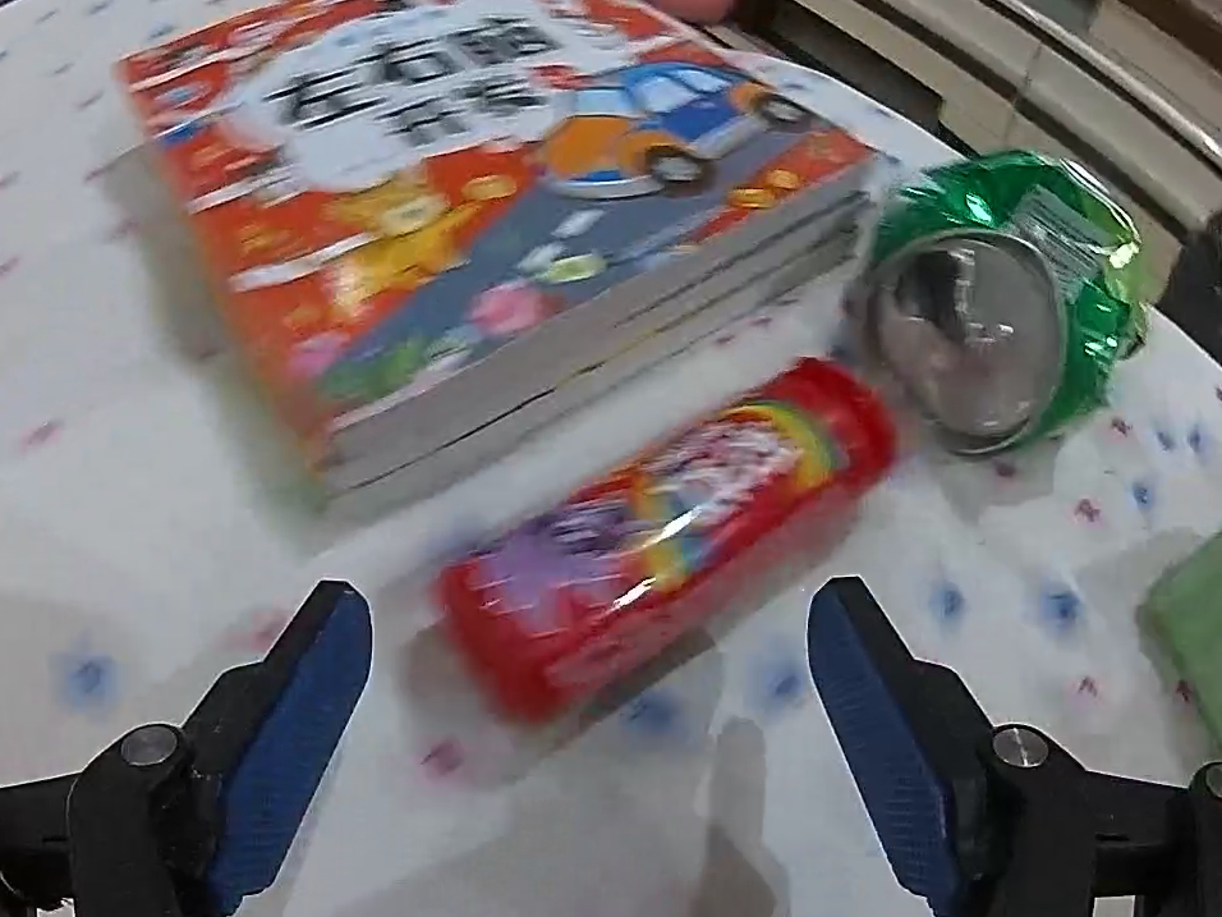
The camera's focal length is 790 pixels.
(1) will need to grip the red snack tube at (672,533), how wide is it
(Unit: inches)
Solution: 1.1 inches.
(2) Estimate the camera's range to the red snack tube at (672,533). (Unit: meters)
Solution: 0.125 meters.
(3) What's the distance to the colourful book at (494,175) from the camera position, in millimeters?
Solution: 178 millimeters.
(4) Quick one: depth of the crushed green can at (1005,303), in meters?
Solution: 0.153 meters.
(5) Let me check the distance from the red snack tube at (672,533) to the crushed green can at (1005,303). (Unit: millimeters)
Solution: 92 millimeters.
